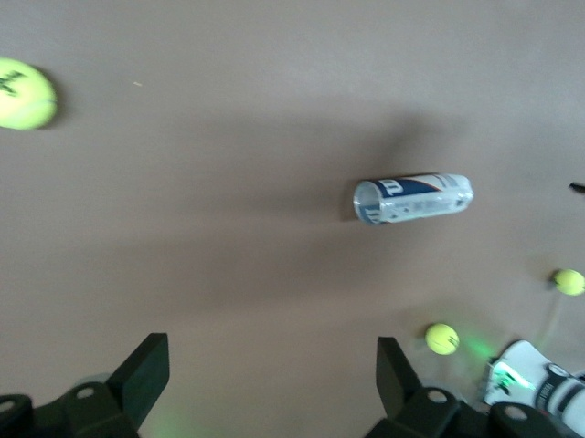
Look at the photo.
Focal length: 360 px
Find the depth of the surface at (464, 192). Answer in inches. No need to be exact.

25 inches.

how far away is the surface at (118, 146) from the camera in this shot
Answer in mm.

444 millimeters.

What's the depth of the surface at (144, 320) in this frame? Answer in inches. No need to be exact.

21 inches.

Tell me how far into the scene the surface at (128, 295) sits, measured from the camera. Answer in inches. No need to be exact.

20 inches.

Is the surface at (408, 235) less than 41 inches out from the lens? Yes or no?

Yes.

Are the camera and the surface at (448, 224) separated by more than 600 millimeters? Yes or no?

Yes.

